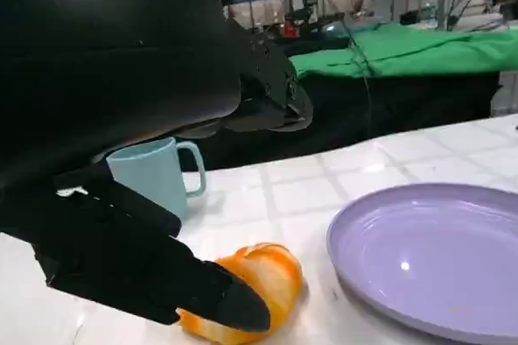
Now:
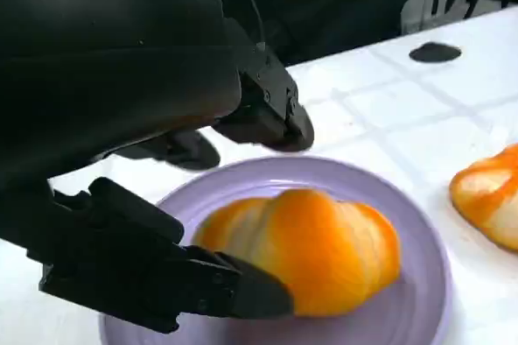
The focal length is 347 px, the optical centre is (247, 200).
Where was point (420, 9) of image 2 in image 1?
[508, 99]
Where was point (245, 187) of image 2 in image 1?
[409, 205]
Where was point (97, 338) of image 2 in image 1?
[316, 293]
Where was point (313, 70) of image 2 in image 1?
[428, 136]
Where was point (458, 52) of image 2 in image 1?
out of view
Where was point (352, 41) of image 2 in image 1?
[445, 120]
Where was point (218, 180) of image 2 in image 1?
[388, 197]
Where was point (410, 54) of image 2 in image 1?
out of view
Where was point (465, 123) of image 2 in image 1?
out of view
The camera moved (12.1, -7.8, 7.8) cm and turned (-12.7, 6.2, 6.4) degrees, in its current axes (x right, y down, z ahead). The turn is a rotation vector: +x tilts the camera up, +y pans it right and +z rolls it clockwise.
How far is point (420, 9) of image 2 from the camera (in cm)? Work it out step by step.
In image 1: (508, 99)
Lens distortion: too large to triangulate
Depth by eye ≈ 62.4 cm
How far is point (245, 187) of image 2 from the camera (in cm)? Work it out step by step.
In image 1: (409, 205)
Lens distortion: small
With the camera's turn undone = (409, 205) rotated by (12.7, -6.2, -6.4) degrees = (364, 113)
Shift in x = 364 − 245 = 119 px
Pixels from centre = 364 − 247 = 117 px
Depth = (focal length × move right − pixels from centre × move ahead) ÷ shift = (347 × 12.1 − 117 × 7.8) ÷ 119 = (4198.7 − 912.6) ÷ 119 = 3286.1 ÷ 119 = 27.6 cm
